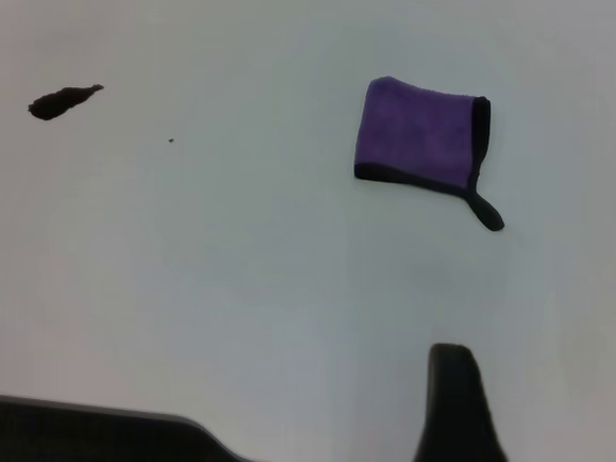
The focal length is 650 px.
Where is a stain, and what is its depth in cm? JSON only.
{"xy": [65, 100], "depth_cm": 61.1}
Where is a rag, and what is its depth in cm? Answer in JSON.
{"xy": [419, 136], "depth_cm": 58.7}
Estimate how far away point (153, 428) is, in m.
0.45
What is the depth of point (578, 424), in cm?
46.6
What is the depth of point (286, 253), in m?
0.53
